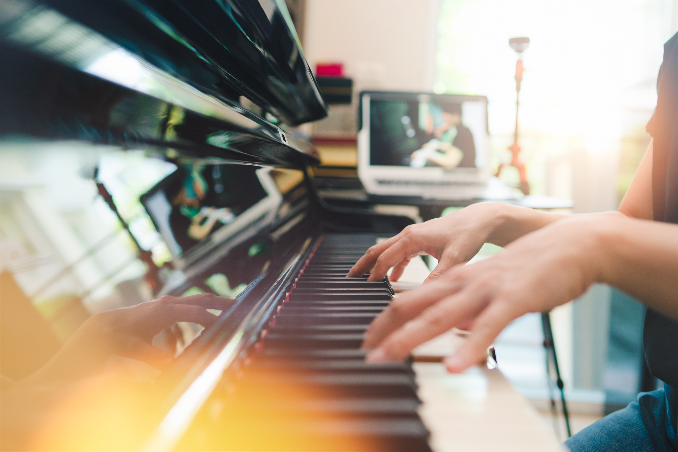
Please report the distance between the lens and the black piano key at 335,384.
Answer: 272 mm.
I'd like the distance from the camera to the point at 642,60.
Answer: 1195 mm.
I need the actual distance from the black piano key at 335,384 to the point at 593,185, not the on-screen one.
Answer: 1140 mm.
Tell me the distance from the viewpoint to the laptop at 423,145.
Answer: 1049 mm.
camera to the laptop keyboard at 427,183 distance pls
Answer: 966 mm.
I'm checking: the point at 114,195 further than 160 mm from the camera? True or false?
Answer: True.
what depth is the point at 507,310 at
Answer: 269 mm.
Camera distance of the point at 593,185?
Answer: 1186 mm.
